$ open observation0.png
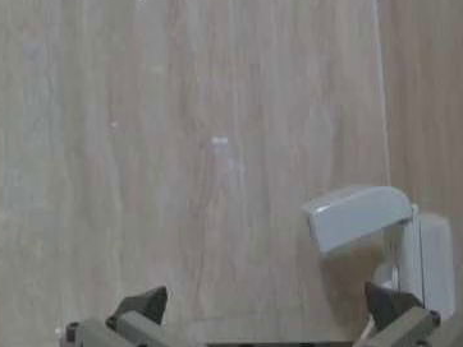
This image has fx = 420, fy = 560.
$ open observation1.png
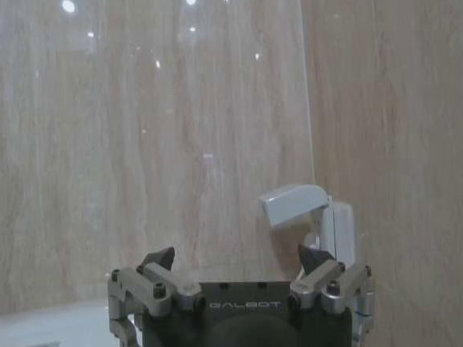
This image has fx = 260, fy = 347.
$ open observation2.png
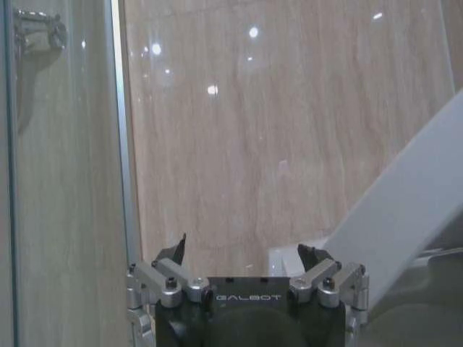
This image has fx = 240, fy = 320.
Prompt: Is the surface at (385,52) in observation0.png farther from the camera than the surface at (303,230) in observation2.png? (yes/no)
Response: no

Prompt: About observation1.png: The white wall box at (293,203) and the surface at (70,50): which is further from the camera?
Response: the surface at (70,50)

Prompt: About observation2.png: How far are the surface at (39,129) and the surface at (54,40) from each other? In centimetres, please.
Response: around 22.4 cm

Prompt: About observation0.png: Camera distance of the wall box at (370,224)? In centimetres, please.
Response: around 44.5 cm

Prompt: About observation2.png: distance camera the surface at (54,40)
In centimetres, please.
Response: around 76.3 cm

